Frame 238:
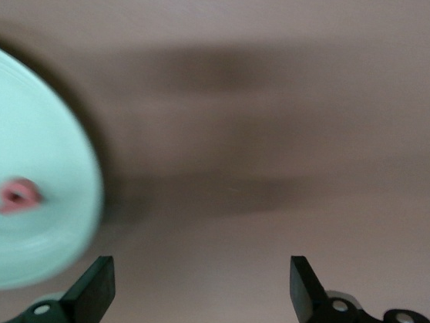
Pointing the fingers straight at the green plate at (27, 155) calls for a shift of 12.9 centimetres left and 5.4 centimetres up.
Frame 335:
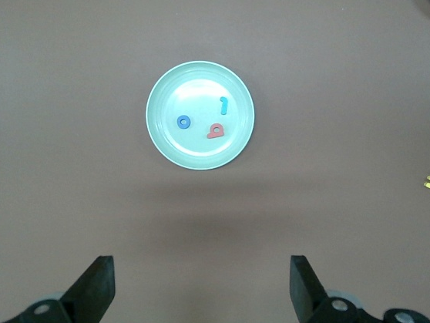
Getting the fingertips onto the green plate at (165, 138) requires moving 9.6 centimetres left, 4.9 centimetres up and 40.4 centimetres forward.
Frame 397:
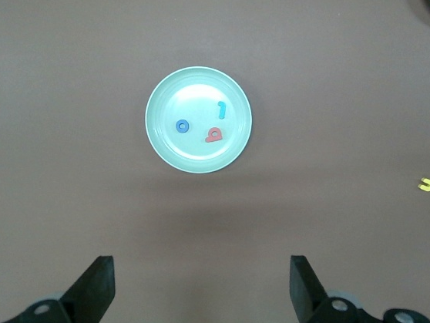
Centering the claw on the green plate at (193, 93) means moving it 4.5 centimetres left and 13.4 centimetres up.
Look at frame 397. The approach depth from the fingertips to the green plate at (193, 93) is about 41.6 centimetres.
